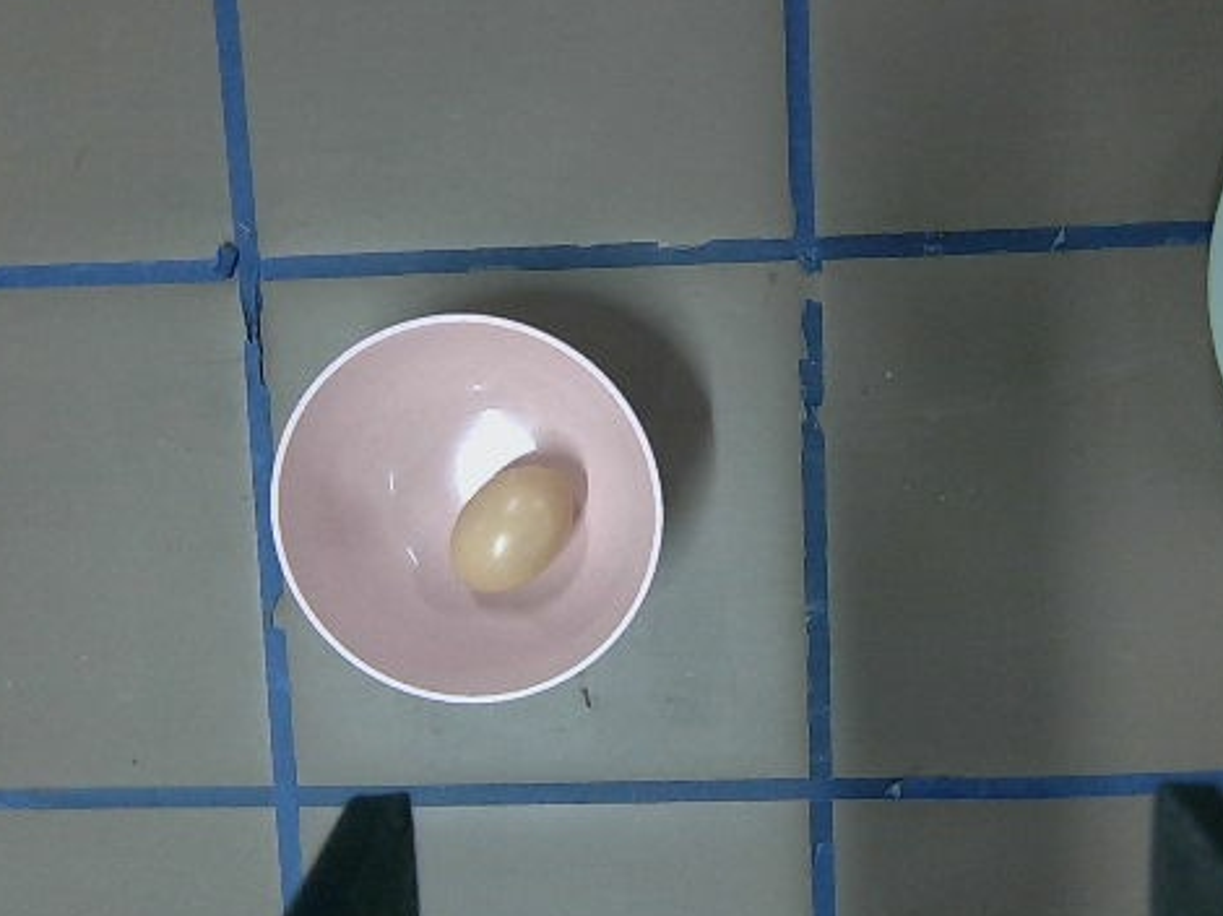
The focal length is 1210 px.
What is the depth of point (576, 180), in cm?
50.5
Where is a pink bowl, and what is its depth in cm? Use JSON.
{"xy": [441, 399], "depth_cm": 50.2}
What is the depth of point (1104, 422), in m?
0.506
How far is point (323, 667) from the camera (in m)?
0.534
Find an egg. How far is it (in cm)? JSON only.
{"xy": [513, 526], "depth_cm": 49.1}
